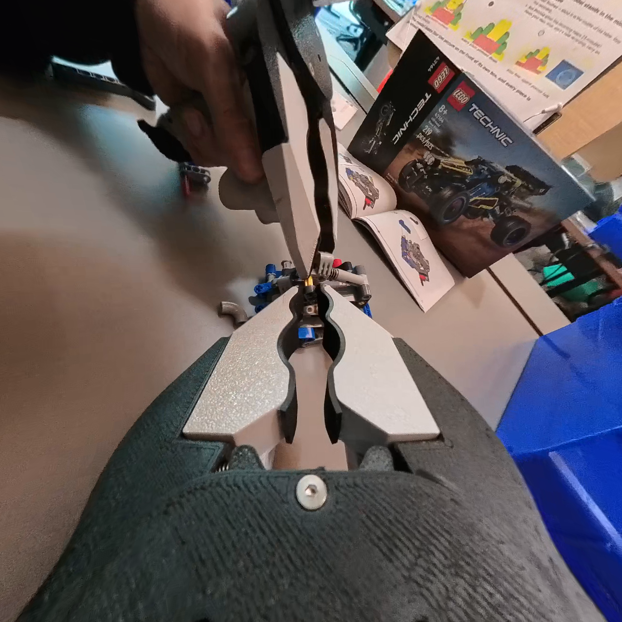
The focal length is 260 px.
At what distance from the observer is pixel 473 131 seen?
0.29m

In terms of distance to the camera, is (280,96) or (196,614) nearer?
(196,614)

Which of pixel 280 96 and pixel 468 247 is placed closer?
pixel 280 96

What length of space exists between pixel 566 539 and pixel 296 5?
1.229 feet

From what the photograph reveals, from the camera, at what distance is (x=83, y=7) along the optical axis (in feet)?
0.48

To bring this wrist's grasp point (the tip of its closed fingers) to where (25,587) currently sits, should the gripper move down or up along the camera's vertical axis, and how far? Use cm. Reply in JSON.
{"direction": "down", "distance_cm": 10.8}

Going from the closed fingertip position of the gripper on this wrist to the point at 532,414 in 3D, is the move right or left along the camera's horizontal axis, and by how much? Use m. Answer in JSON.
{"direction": "right", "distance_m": 0.191}

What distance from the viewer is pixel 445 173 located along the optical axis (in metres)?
0.32

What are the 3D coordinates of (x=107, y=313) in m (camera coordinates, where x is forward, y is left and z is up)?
(0.139, 0.109, -0.001)

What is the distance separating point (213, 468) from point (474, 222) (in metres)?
0.38

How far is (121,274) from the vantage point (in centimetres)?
15.2

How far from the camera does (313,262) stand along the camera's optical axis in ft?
0.49

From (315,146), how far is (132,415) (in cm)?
17.7

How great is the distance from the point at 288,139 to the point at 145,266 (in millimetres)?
113

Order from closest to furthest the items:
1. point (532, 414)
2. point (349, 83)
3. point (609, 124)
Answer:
1. point (532, 414)
2. point (609, 124)
3. point (349, 83)

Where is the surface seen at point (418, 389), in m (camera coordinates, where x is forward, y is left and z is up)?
(0.075, -0.031, -0.023)

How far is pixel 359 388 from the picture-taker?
7.5cm

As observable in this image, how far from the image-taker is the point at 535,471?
185 mm

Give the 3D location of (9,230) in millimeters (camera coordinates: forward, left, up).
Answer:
(136, 157, 42)

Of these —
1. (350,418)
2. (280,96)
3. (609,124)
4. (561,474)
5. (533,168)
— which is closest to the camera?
(350,418)

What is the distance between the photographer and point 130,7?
14.1cm

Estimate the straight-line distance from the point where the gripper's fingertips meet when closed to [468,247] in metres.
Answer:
0.29

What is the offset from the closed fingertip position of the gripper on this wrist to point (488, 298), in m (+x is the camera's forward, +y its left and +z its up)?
(0.222, -0.255, 0.003)

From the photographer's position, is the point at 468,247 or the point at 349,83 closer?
the point at 468,247

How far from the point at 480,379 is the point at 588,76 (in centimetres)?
39.4

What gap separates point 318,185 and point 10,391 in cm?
18.0

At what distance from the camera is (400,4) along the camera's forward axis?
262.2 centimetres
